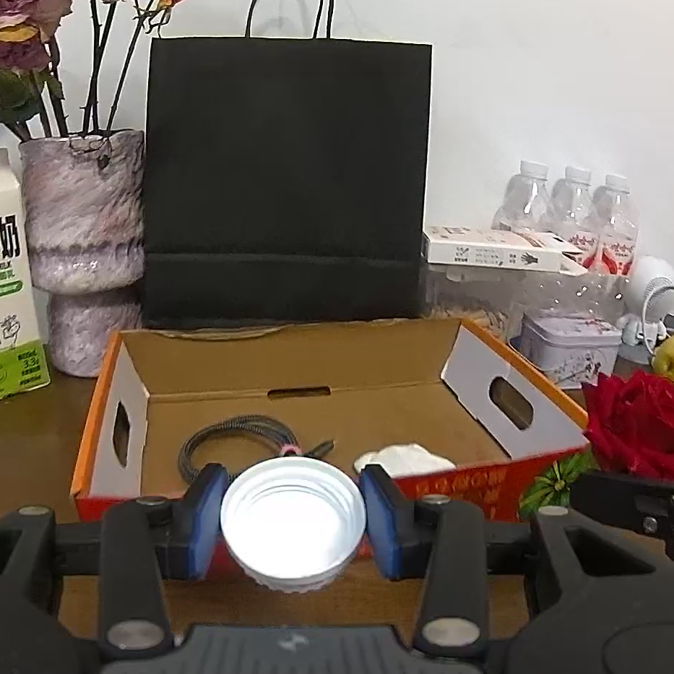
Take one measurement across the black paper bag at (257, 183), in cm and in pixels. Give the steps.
Real size ≈ 24.8 cm
Opposite edges: (144, 181), (424, 186)
Size in the image = √((424 − 144)² + (186 − 181)²) = 280 px
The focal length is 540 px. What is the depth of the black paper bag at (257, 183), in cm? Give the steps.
Depth = focal length × real size ÷ size in the image = 540 × 24.8 ÷ 280 = 47.8 cm
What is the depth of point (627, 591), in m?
0.060
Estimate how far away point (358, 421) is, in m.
0.459
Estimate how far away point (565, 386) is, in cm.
51.9
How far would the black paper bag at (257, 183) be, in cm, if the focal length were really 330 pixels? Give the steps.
Depth = focal length × real size ÷ size in the image = 330 × 24.8 ÷ 280 = 29.2 cm
